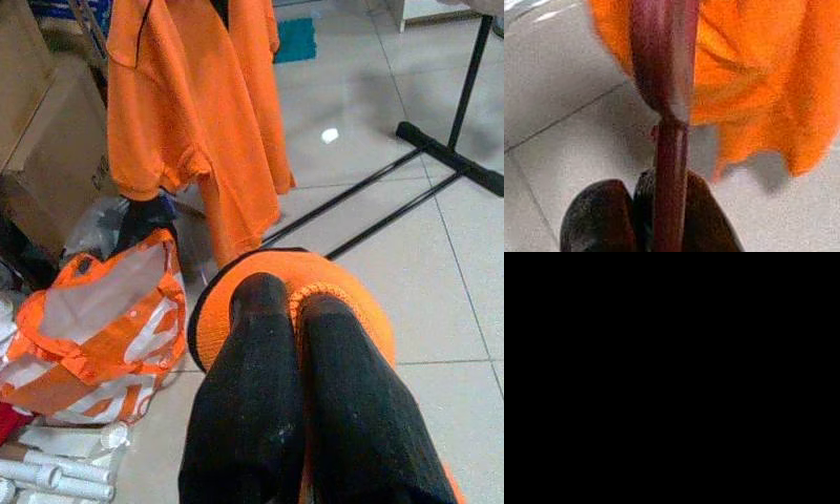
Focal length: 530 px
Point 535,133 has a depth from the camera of 85.4 centimeters.
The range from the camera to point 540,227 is 79.8 centimeters.
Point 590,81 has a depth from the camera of 87.8 centimeters.
